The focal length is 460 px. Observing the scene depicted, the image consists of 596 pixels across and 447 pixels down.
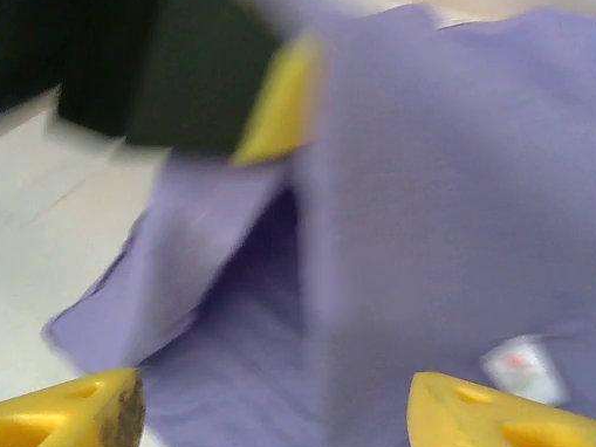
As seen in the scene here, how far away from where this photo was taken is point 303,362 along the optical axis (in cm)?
31.2

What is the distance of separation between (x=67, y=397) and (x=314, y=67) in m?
0.10

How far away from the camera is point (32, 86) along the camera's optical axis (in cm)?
11.6

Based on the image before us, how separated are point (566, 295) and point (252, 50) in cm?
28.8

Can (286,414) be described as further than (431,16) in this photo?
No

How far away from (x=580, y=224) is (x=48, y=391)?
0.36m

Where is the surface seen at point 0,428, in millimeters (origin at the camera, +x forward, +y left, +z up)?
(68, 46, -32)

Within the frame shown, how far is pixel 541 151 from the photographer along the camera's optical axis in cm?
38.8

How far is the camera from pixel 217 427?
288 millimetres

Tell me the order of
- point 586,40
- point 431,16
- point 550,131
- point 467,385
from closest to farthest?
point 467,385 < point 550,131 < point 586,40 < point 431,16

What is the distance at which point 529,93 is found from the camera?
1.449ft

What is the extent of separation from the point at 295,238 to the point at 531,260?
0.17m

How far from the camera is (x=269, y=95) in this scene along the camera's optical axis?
0.12 m

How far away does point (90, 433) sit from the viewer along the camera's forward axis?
6.8 centimetres

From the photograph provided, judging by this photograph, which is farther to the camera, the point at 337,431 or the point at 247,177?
the point at 337,431

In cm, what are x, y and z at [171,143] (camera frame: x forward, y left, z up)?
(12.6, 3.5, 2.2)

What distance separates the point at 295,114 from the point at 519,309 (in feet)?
0.81

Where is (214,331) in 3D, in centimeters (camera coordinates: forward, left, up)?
(32.8, 6.0, -7.8)

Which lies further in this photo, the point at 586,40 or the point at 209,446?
the point at 586,40

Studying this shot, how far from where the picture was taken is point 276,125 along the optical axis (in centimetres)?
12.8

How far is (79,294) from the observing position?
0.38 m

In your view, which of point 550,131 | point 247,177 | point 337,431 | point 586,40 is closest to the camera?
point 247,177

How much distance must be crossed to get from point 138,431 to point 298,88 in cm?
9.2
